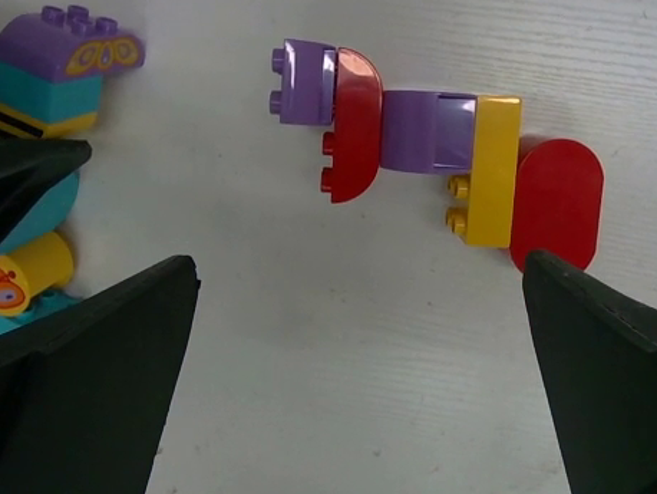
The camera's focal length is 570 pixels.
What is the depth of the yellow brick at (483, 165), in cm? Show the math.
Actual size ≈ 6.2 cm
Edge pixels: (476, 246), (490, 97)
Size in the image = √((490 − 476)² + (246 − 97)²) = 150 px
Depth = focal length × actual size ÷ size in the image = 570 × 6.2 ÷ 150 = 23.6 cm
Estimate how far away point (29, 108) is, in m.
0.24
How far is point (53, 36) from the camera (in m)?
0.24
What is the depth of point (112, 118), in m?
0.30
